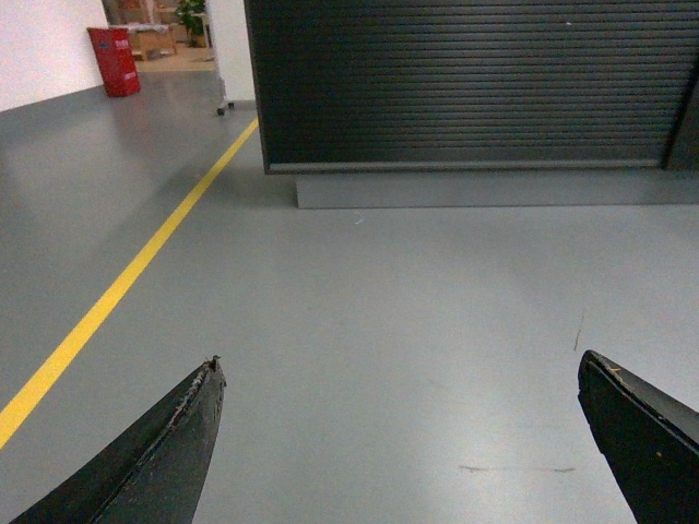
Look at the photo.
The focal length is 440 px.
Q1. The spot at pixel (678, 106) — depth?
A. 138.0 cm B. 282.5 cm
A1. A

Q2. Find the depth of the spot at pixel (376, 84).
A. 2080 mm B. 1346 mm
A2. B

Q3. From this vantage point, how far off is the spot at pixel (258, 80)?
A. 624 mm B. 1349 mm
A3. B

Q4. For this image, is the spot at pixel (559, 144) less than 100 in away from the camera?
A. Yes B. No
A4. A

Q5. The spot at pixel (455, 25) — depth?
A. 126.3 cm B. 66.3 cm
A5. A

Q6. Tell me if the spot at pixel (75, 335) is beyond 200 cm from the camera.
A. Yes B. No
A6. B

